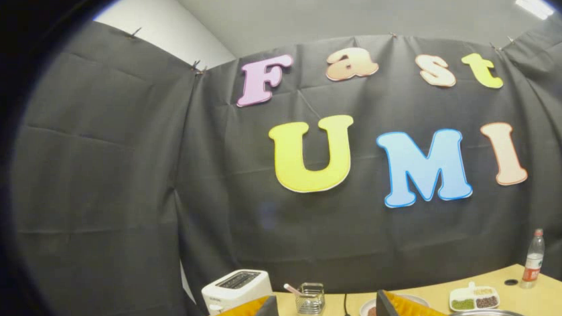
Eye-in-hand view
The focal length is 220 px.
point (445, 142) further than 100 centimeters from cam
no
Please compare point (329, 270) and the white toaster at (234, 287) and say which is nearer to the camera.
the white toaster at (234, 287)
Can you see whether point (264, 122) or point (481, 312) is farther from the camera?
point (264, 122)
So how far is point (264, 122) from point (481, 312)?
112.0 centimeters
